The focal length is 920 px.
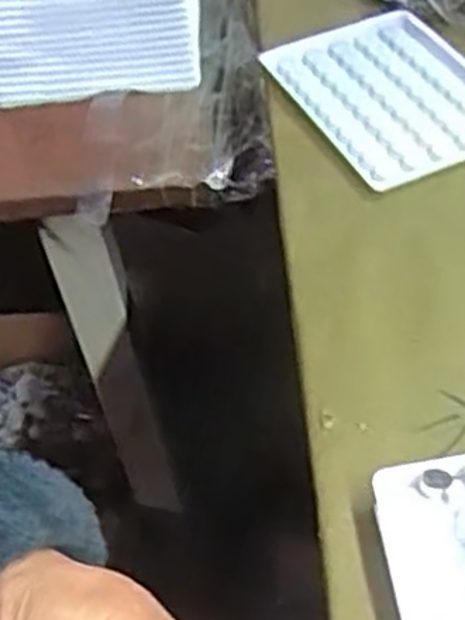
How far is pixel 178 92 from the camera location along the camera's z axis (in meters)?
0.585

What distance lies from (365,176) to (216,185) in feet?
0.370

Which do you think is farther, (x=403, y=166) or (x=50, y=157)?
(x=50, y=157)

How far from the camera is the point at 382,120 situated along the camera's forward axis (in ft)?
1.506

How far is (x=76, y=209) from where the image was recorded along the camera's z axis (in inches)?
20.89

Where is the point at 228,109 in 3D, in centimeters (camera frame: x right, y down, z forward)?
(0.0, -11.7, 55.2)

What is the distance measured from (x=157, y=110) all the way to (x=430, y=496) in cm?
33.8

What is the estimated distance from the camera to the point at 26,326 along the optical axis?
1.019m

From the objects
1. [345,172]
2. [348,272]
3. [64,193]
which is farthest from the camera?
[64,193]

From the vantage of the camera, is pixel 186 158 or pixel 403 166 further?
pixel 186 158

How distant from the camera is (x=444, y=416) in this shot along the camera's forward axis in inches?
13.32

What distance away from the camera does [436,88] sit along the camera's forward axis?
18.53 inches

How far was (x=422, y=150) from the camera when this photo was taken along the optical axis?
0.436 m

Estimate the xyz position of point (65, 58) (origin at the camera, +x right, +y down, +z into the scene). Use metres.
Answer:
(-0.097, -0.149, 0.575)

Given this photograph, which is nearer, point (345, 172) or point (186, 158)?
point (345, 172)

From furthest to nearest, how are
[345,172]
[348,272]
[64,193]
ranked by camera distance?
[64,193] > [345,172] > [348,272]

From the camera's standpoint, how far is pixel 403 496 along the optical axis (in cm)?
30.4

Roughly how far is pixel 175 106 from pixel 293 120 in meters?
0.114

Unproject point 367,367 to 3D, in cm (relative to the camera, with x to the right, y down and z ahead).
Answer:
(5.3, 2.2, 35.7)

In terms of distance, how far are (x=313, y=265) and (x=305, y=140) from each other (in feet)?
0.298

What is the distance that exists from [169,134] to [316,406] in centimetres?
25.0

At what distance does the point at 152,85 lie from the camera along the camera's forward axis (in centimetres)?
58.1

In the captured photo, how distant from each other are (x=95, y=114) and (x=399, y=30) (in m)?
0.190
